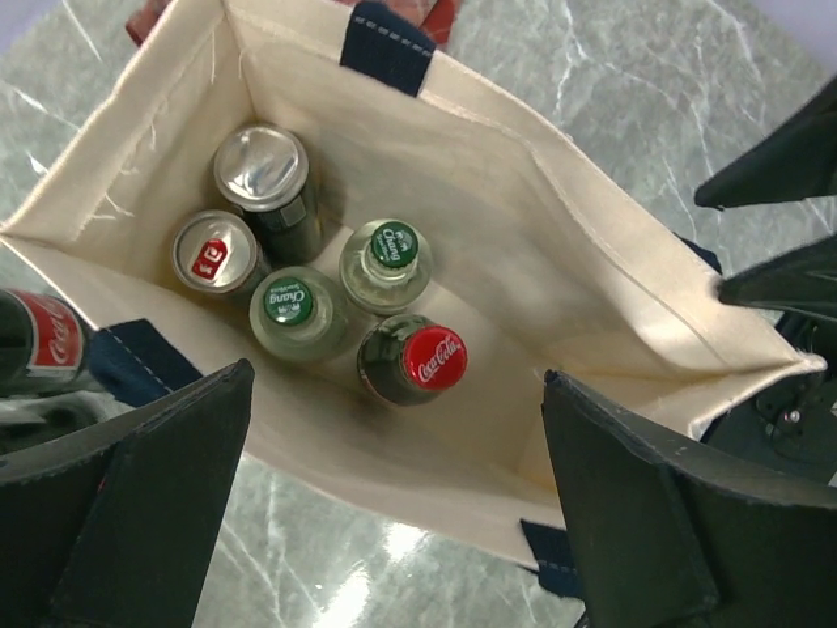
If this photo were rotated 360 degrees, which side would the canvas bag seen at 559,275 be on, right or left?
=> right
Scanning this image right to left, as in Arabic, would you reach the canvas bag seen at 559,275 before or after the centre?
=> before
With the camera turned upside down around its lens axis, which side of the cap seen at 434,352 would the coca-cola bottle seen at 45,334 be on, right or left?
=> right
Tallying items from right to left across the image, does the coca-cola bottle seen at 45,334 get tallied before the cap seen at 434,352?
=> no
